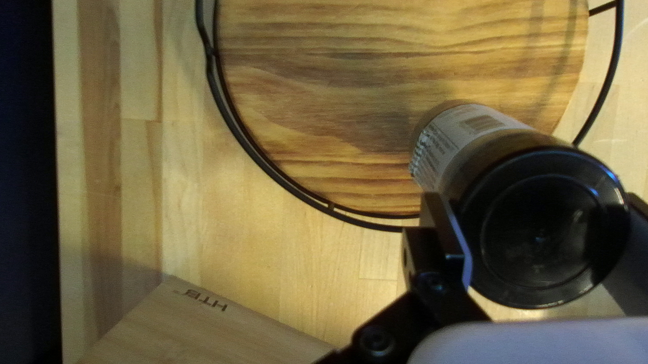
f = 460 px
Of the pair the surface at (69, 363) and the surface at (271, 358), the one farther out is the surface at (69, 363).
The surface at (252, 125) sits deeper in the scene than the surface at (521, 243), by 15 cm.
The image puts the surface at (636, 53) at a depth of 30 cm.
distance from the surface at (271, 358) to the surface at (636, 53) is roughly 31 cm
